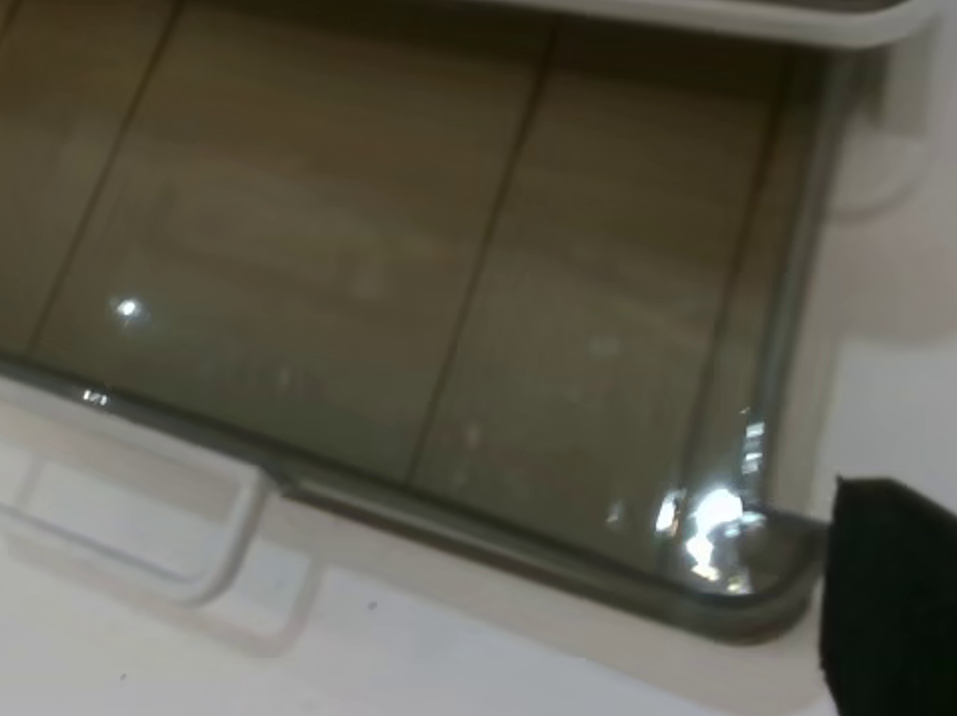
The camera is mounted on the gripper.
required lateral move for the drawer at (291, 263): left
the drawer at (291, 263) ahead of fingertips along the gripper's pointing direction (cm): 26.1
